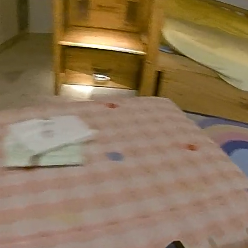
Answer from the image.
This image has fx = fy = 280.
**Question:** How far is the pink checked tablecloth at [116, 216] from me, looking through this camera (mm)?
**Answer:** approximately 221 millimeters

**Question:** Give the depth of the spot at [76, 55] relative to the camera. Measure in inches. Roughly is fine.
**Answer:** approximately 55 inches

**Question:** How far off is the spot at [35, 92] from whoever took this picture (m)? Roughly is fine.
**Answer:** approximately 1.37 meters

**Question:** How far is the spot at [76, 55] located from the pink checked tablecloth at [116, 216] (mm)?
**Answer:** approximately 1267 millimeters

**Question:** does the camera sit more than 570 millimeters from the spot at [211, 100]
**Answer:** yes

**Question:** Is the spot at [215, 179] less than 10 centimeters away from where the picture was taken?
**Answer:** no

